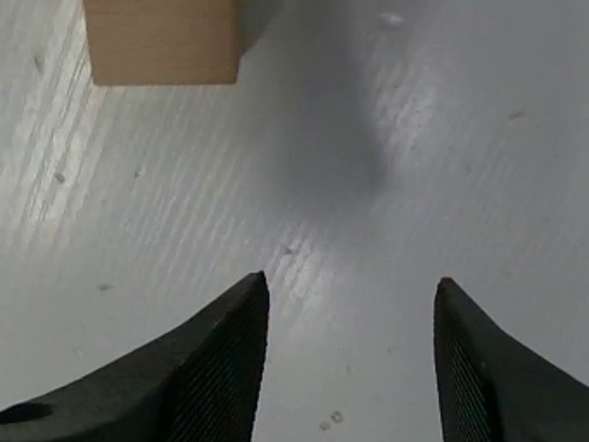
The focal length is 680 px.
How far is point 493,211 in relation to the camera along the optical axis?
19.3 cm

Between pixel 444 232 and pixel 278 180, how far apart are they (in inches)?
2.01

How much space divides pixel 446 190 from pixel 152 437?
13.1cm

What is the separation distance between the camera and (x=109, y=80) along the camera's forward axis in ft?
0.48

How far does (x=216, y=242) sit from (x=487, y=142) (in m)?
0.08

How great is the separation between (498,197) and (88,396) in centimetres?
13.9

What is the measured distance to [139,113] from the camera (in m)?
0.18

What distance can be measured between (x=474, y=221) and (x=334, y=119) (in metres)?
0.05

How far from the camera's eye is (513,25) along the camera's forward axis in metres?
0.17

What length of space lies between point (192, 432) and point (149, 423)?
18 mm

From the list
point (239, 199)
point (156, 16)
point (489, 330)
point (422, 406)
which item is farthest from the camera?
point (422, 406)

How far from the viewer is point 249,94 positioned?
0.18 meters

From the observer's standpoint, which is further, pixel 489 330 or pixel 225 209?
pixel 225 209

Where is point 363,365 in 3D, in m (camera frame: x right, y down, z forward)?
(0.022, 0.046, 0.214)

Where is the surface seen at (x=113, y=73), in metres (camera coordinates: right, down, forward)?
(-0.038, -0.031, 0.146)

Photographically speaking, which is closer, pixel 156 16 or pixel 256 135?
pixel 156 16

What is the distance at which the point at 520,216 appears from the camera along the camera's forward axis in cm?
19.5

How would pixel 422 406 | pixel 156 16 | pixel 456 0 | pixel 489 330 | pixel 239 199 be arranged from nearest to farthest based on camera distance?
pixel 489 330
pixel 156 16
pixel 456 0
pixel 239 199
pixel 422 406

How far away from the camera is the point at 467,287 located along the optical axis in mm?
204

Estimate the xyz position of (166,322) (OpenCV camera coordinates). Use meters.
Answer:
(-0.037, 0.030, 0.205)

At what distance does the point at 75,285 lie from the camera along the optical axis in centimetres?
19.9

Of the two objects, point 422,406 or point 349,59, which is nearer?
point 349,59

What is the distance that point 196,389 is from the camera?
0.10 m
